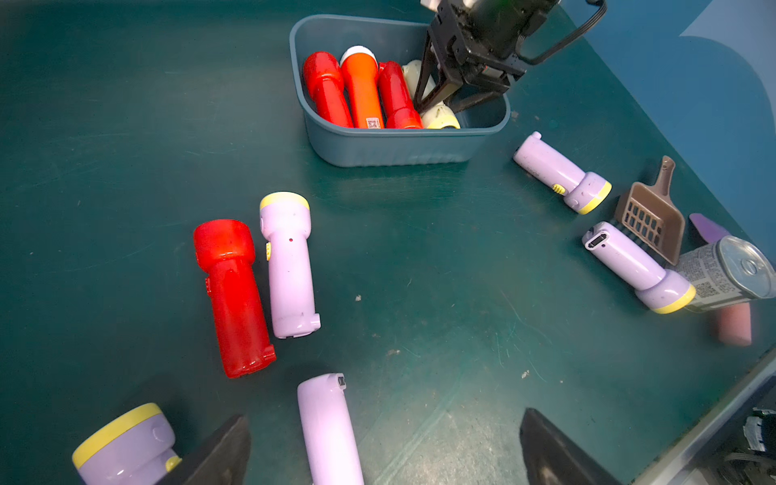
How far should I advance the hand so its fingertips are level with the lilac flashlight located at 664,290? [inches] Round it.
about 8 inches
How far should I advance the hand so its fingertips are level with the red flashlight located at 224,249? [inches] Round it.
about 5 inches
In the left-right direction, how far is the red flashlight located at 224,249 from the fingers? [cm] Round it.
left: 13 centimetres
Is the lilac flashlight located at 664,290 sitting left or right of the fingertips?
right
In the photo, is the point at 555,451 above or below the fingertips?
below
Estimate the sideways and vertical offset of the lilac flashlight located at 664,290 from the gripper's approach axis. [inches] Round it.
right: 12 inches, down: 3 inches
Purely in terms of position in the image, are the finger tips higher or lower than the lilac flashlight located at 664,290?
lower
